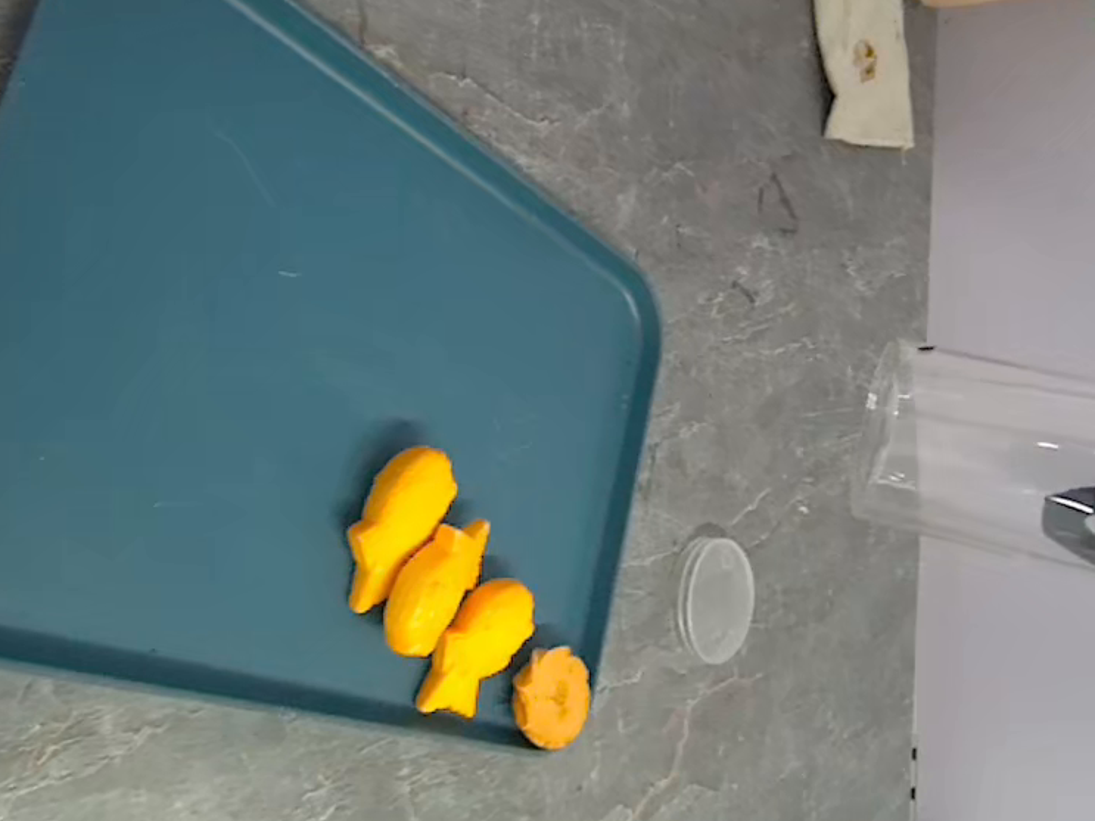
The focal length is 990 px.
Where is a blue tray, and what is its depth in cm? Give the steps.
Position in the image: (258, 286)
Opposite edges: (184, 690), (408, 89)
Span in pixels = √((408 - 184)² + (690 - 89)²) = 641 px
Real span ≈ 21.9 cm
Distance = focal length · real span / span in pixels = 990 · 21.9 / 641 = 33.8 cm
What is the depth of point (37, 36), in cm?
28.4
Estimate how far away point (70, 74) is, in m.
0.30
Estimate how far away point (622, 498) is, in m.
0.48
